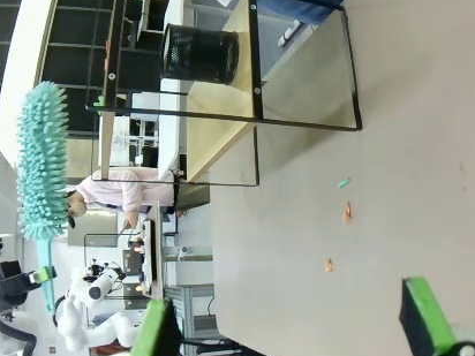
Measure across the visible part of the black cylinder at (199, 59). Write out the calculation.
Actual size ≈ 7.5 cm
Endpoints: (197, 81), (203, 30)
Apparent size = √((203 − 197)² + (81 − 30)²) = 51 px
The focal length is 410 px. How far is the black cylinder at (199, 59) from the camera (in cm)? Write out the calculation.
Depth = focal length × actual size / apparent size = 410 × 7.5 / 51 = 60.3 cm
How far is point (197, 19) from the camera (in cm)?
240.6
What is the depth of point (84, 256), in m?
5.445
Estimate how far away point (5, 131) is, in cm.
465.6
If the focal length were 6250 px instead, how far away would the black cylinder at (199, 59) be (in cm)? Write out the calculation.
Depth = focal length × actual size / apparent size = 6250 × 7.5 / 51 = 919.1 cm
